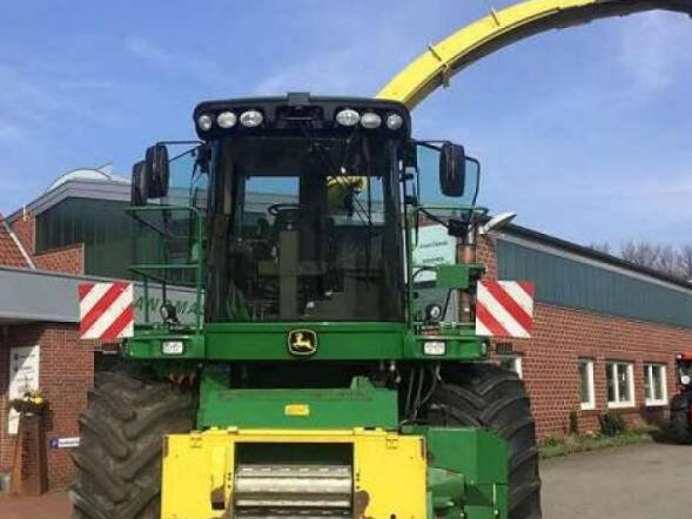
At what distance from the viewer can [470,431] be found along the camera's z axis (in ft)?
20.7

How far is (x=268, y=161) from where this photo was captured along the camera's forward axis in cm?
691

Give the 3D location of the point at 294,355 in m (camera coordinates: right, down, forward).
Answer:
(-0.35, 0.64, 6.51)

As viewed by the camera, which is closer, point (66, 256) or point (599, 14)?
point (599, 14)

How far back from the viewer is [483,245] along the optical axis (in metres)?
20.5

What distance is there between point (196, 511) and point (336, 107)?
285cm

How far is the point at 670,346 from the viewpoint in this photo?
32.4 metres

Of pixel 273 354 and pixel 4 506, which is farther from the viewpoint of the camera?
pixel 4 506

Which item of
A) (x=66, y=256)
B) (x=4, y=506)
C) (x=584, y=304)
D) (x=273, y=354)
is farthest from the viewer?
(x=584, y=304)

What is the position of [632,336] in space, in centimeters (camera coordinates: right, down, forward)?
(846, 227, 2898)

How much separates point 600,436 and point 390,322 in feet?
64.4

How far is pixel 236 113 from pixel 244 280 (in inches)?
45.4

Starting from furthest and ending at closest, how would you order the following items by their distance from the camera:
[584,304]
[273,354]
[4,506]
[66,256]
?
1. [584,304]
2. [66,256]
3. [4,506]
4. [273,354]

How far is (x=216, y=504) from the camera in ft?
18.6

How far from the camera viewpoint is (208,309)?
6797 mm

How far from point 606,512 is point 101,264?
38.8 ft

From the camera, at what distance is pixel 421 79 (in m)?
16.4

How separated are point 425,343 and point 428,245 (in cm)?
228

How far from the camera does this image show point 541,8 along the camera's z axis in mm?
16711

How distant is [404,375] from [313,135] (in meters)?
1.82

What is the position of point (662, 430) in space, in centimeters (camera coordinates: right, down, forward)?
(892, 483, 2767)

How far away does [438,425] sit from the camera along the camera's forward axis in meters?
6.78

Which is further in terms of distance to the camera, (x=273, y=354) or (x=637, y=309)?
(x=637, y=309)
